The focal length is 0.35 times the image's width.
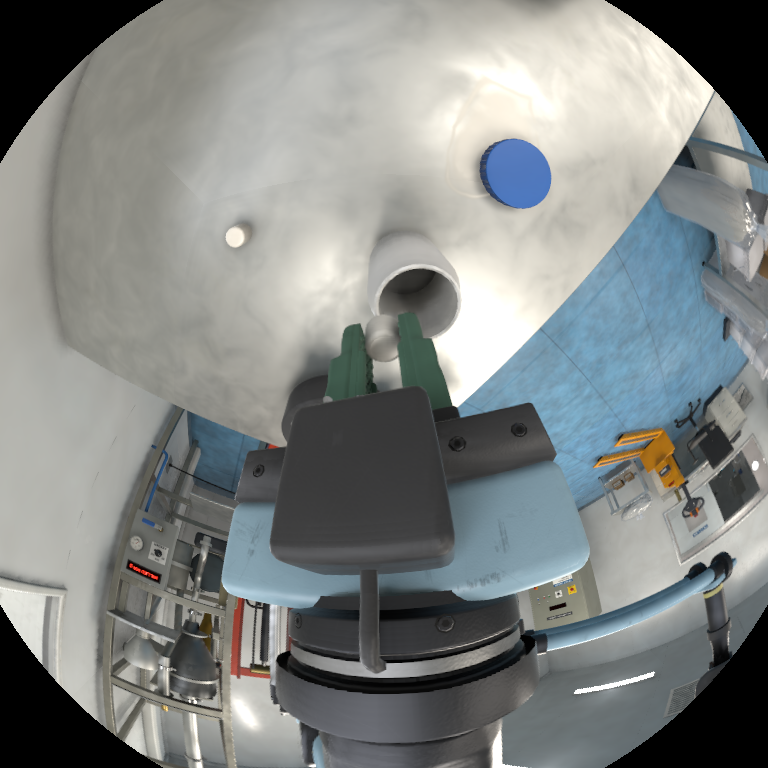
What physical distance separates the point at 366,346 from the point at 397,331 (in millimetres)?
19

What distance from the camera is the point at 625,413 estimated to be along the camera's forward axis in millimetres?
1723

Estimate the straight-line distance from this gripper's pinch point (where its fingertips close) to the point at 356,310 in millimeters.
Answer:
144

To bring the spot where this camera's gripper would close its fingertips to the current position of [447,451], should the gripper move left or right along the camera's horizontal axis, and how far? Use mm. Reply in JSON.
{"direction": "right", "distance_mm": 16}

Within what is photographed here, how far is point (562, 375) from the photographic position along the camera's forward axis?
4.508 feet

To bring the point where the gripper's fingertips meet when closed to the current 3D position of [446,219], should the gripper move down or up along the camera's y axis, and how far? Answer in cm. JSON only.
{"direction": "up", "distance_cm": 13.1}

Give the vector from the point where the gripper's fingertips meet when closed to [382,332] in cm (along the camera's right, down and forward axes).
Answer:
(-0.1, 0.0, -1.6)

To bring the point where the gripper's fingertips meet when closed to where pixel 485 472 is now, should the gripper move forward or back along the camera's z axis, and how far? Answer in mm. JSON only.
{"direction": "back", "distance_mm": 96}

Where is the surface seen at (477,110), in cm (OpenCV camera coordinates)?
(8.4, -24.6, 13.8)

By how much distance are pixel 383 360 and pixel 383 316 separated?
0.03 m

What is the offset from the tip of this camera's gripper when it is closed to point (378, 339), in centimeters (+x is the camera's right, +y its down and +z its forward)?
(-0.3, 0.3, -1.5)

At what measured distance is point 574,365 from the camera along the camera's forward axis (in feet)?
4.33

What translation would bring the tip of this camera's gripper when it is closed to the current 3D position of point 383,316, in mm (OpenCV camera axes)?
(0, -12, -5)

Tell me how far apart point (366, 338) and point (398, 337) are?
0.058 feet

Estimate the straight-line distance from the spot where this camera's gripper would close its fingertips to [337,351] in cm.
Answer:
17.7

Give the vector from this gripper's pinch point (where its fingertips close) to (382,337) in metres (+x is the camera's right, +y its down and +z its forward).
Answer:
(-0.001, 0.002, -0.016)

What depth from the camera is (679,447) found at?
232.1 cm

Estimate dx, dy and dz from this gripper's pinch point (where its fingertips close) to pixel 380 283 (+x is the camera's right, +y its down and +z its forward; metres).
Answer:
(-0.002, -0.039, 0.012)

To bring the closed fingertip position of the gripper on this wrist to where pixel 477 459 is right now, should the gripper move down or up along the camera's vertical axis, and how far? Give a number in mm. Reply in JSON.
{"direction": "down", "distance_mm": 46}

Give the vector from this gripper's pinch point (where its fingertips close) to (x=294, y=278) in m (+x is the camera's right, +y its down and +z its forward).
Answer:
(-0.094, -0.084, 0.100)
